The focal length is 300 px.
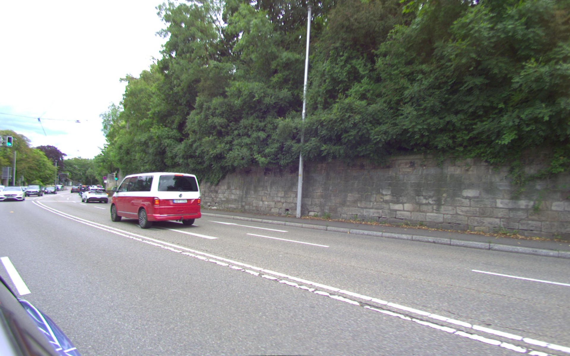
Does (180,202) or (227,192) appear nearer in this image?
(180,202)

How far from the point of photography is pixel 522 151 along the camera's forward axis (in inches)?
331

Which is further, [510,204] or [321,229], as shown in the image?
[321,229]

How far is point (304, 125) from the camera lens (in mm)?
12117

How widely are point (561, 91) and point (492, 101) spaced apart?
148 cm

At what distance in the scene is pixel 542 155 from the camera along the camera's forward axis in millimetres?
8217

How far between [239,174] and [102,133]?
90.7 ft

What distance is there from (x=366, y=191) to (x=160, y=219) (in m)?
7.48

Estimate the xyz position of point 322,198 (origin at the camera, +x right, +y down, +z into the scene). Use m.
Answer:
(1.81, 0.90, 12.93)

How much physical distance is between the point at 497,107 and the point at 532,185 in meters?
2.34

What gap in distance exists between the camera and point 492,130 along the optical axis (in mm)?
8424

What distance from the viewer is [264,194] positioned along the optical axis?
50.7ft

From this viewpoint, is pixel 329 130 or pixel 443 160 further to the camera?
pixel 329 130

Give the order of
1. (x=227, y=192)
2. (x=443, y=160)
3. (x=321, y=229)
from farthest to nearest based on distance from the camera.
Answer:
1. (x=227, y=192)
2. (x=321, y=229)
3. (x=443, y=160)

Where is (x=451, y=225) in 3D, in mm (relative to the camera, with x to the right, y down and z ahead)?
(5495, 1497, 9520)

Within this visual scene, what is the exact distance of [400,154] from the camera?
35.4 feet

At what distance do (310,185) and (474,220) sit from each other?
6385 millimetres

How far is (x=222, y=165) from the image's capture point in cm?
1659

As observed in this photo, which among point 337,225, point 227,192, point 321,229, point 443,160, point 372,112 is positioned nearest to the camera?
point 443,160

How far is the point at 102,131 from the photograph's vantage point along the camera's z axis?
119ft

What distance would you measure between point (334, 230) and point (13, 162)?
82.2m

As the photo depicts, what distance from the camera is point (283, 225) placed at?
12.4m

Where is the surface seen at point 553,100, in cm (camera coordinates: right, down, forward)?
(676, -184, 733)
